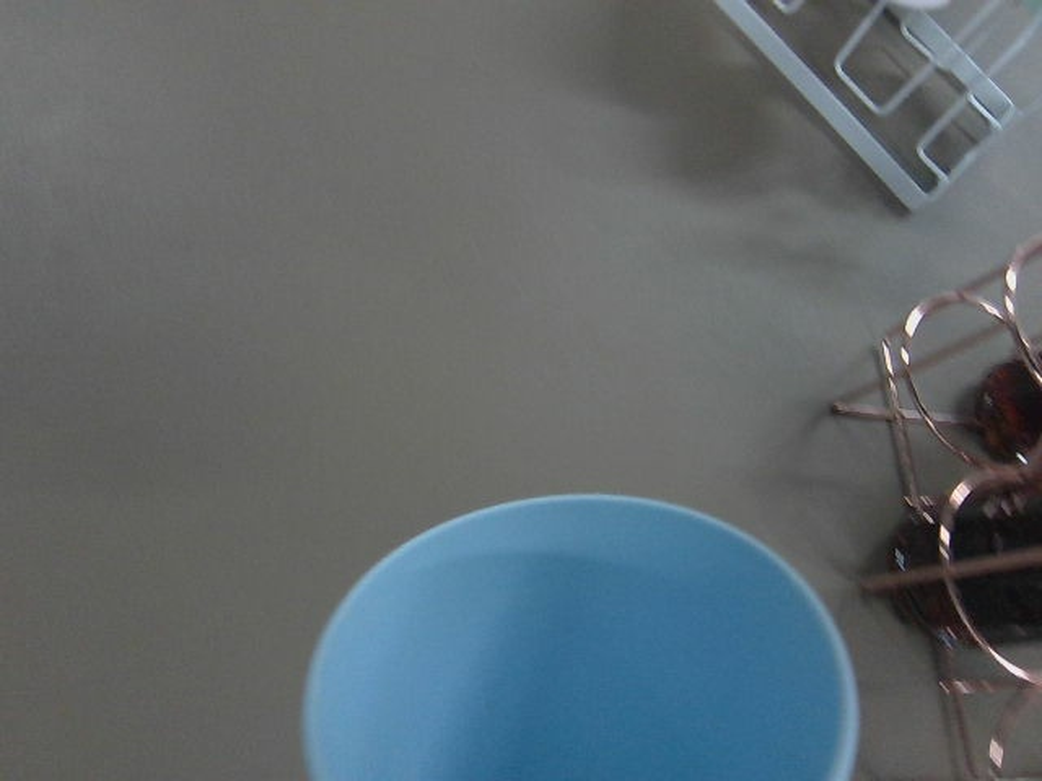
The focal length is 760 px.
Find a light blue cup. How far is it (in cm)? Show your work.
Position in the image: (559, 638)
Edge pixels: (321, 638), (839, 638)
Apparent size = 839 - 321 = 518 px
True size ≈ 9.9 cm
Depth = focal length × true size / apparent size = 760 × 9.9 / 518 = 14.5 cm
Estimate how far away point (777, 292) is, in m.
0.415
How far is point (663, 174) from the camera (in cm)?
43.2
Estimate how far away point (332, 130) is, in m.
0.396
